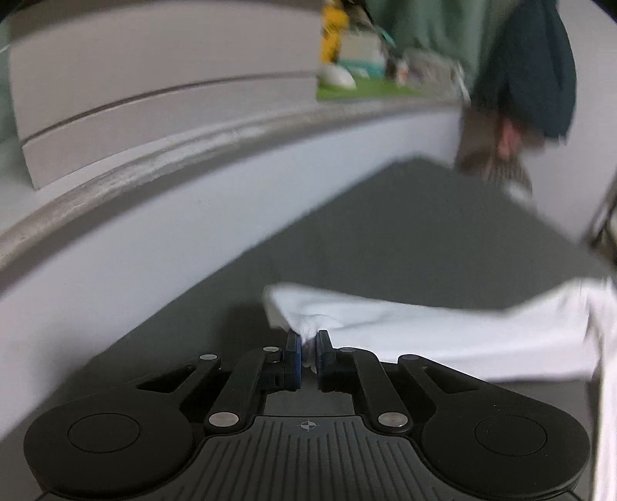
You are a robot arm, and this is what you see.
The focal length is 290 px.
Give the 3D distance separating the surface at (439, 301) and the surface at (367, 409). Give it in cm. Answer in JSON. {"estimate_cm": 22}
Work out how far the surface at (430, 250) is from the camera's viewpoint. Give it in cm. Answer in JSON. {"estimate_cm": 32}
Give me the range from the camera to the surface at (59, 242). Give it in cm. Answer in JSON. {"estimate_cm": 18}
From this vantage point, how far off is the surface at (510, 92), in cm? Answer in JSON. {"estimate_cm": 85}
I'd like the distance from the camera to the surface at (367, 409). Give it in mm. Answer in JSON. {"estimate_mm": 67}
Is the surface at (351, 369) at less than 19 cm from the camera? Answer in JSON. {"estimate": true}
